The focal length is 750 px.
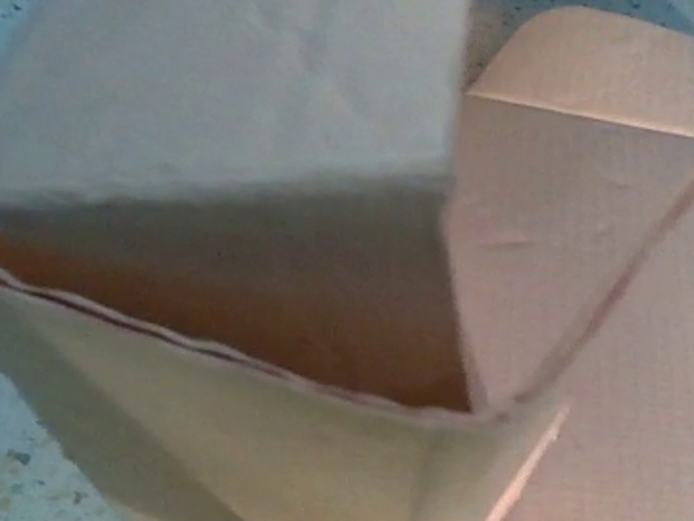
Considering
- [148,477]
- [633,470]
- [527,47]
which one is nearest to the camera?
[148,477]

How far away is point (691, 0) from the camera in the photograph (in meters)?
0.258

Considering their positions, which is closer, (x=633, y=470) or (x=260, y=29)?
(x=260, y=29)

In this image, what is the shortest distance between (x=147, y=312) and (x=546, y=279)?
0.448 feet

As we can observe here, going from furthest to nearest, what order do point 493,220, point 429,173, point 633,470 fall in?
point 493,220
point 633,470
point 429,173

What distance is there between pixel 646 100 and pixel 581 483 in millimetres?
128

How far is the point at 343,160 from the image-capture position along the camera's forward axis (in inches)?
1.92

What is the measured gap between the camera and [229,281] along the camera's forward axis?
5.6 cm

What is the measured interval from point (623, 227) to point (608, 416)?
5.7 cm

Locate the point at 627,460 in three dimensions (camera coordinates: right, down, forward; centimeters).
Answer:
(6.0, 4.3, 15.2)

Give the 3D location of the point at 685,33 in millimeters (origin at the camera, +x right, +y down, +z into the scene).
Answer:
(114, -76, 245)

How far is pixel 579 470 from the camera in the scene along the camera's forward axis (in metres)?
0.150

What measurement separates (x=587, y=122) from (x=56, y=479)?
16.5 cm

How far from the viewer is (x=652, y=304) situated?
0.177 meters

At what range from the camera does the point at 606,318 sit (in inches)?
6.85

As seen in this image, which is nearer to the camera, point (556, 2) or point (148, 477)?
point (148, 477)

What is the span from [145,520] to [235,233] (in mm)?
62

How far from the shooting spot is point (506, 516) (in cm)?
14.4

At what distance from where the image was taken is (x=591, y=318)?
0.174m

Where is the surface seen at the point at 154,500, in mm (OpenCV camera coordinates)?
(-23, 29, 90)

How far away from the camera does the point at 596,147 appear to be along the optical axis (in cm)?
20.9
